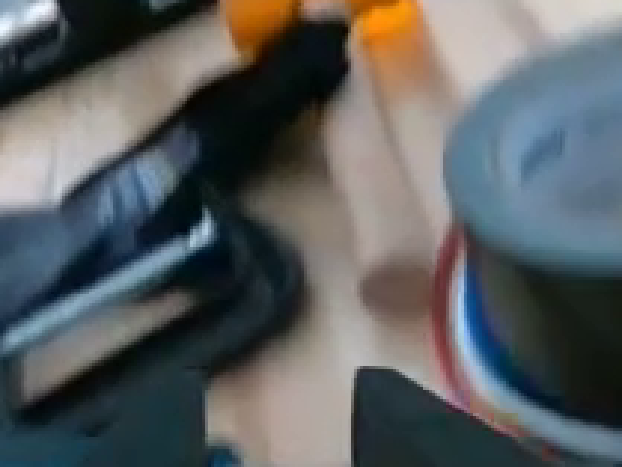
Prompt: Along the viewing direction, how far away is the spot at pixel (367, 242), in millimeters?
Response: I'd say 355mm.

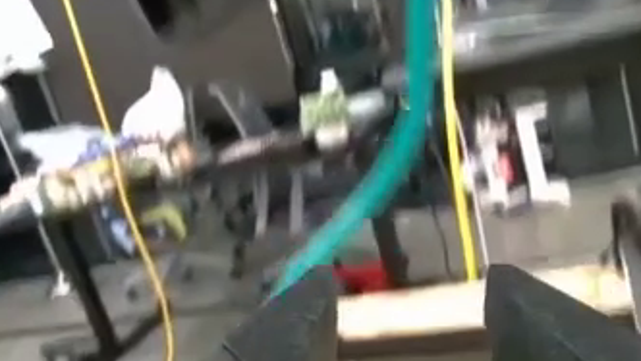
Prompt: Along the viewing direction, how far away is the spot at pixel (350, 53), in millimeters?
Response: I'd say 3450mm.

